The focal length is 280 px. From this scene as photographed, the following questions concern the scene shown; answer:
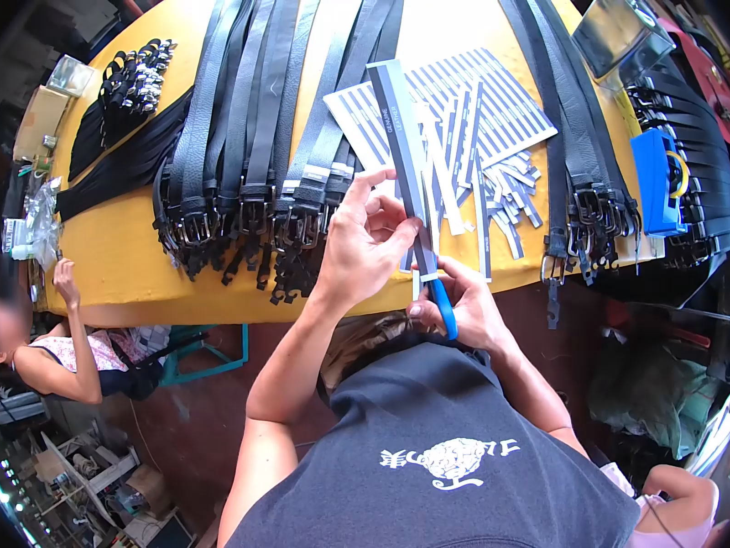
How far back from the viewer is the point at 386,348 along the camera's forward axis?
53.0cm

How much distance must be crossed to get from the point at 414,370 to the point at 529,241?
26.8 centimetres

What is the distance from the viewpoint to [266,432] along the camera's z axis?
10.90 inches

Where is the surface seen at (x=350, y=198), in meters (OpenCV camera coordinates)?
(-0.012, -0.063, 0.232)

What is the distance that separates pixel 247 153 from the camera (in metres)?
0.41

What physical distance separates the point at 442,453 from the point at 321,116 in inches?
18.46

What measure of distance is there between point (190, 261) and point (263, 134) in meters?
0.26

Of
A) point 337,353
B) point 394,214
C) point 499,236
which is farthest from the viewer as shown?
point 337,353

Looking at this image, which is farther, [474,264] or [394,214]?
[474,264]

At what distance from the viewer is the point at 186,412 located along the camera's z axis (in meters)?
1.41

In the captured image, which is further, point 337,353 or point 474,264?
point 337,353

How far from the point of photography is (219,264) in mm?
468

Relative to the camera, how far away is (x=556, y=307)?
1.205 feet

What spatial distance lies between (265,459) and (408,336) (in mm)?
365

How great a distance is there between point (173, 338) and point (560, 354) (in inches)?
79.34

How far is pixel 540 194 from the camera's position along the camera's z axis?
0.38 m

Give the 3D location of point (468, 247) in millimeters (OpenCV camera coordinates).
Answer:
(155, -40, 400)

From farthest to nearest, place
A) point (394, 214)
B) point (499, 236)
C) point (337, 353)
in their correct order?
1. point (337, 353)
2. point (499, 236)
3. point (394, 214)

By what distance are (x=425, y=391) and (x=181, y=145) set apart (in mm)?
560

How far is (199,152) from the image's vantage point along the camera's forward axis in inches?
15.13

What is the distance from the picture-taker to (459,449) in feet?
0.68

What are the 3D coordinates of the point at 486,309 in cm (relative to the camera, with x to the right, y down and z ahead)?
(12.9, 3.8, 27.7)
